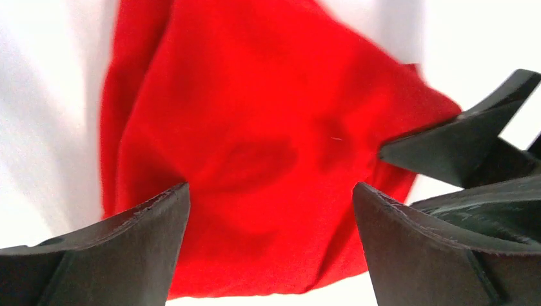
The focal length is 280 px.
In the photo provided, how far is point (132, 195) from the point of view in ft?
0.508

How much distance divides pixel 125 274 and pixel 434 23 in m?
0.307

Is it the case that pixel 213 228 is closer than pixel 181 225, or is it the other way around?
pixel 181 225

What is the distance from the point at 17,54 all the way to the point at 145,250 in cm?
11.1

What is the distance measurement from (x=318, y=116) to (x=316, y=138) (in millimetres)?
16

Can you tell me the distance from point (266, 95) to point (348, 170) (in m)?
0.100

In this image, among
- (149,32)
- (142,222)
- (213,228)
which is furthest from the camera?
(213,228)

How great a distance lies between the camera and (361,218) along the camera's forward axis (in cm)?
13.4

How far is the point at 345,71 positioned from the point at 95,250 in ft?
0.591

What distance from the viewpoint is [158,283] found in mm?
108

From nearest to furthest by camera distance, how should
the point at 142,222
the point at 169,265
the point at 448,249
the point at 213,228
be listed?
the point at 448,249 < the point at 142,222 < the point at 169,265 < the point at 213,228

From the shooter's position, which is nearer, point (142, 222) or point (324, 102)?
point (142, 222)

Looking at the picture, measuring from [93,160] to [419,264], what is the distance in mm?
164

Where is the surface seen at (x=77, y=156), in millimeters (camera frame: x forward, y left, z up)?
(151, 105, -2)

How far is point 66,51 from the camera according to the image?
5.31 inches

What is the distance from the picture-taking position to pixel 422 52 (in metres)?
0.262

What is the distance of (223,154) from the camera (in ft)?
0.577

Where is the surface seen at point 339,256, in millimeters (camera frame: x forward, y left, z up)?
(248, -62, -93)

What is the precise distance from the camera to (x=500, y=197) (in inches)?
5.31

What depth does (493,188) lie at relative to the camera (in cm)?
13.8

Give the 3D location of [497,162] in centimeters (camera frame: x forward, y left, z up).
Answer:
(20.8, -17.4, -0.7)

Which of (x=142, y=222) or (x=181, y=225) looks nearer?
(x=142, y=222)

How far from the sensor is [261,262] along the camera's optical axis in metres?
0.212
